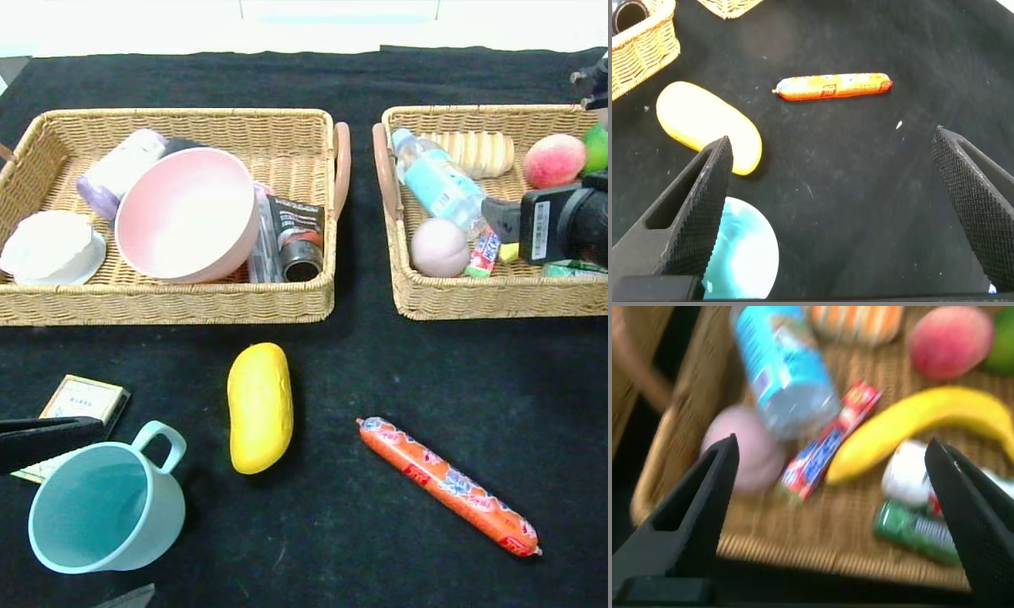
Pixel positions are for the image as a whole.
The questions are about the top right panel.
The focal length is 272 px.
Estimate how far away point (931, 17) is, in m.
0.51
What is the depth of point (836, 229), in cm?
29.3
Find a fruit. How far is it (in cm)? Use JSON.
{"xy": [711, 126], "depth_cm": 25.9}
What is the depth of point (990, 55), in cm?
50.9
